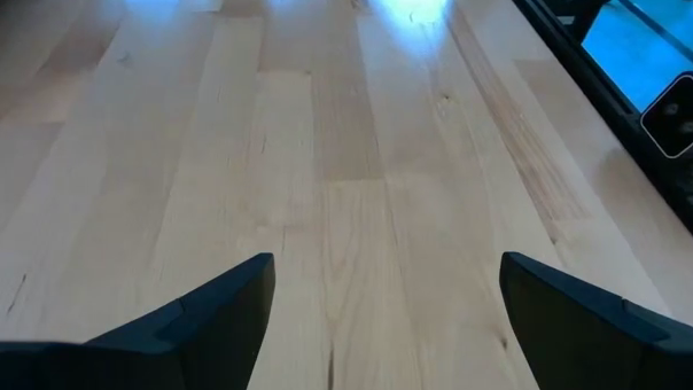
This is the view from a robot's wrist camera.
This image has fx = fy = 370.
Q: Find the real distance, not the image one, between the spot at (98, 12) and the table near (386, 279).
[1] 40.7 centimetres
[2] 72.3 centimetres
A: 1
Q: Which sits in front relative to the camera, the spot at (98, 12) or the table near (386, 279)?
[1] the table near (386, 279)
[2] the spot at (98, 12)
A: 1
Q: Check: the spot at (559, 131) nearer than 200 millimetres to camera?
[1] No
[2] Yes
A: 1
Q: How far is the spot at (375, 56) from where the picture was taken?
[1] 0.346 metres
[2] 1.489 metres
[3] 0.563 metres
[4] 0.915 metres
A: 1
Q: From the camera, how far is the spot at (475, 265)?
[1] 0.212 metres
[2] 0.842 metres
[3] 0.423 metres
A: 1
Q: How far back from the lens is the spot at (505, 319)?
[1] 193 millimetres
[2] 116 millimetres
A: 1
